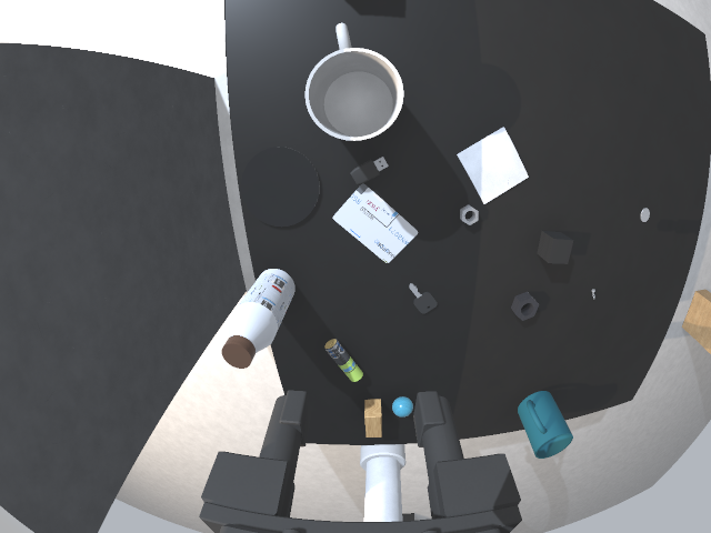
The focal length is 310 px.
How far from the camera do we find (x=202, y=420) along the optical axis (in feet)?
5.15

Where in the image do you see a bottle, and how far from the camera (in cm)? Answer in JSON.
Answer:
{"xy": [258, 317], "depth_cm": 29.0}

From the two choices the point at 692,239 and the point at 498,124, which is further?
the point at 692,239

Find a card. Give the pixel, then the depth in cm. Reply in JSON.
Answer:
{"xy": [374, 223], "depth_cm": 35.1}

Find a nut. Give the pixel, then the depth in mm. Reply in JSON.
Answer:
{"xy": [472, 218], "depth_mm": 337}

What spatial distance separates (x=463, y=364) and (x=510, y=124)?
13.18 inches

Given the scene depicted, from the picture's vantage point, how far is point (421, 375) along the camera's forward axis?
1.449 ft

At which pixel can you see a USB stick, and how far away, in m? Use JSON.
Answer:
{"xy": [368, 170], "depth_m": 0.317}

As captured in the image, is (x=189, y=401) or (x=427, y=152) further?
(x=189, y=401)

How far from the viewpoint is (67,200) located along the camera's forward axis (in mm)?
363

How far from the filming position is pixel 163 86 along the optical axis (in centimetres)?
59.7

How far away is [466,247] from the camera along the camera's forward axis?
35.7 cm

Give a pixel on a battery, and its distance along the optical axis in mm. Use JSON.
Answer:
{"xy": [343, 360], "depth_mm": 410}

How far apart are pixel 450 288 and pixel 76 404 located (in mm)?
639

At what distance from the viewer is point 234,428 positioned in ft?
5.14

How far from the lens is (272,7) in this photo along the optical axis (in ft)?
0.83

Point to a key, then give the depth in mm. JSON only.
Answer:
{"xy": [423, 300], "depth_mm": 385}

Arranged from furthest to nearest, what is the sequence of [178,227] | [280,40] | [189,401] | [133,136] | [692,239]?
[189,401], [178,227], [133,136], [692,239], [280,40]

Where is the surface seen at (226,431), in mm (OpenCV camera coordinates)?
(-784, 999, 1592)

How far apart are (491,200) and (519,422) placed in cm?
43.8

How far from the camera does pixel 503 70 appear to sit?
0.884ft

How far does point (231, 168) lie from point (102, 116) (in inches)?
22.35

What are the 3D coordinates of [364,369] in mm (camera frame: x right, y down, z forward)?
(14, 151, 440)
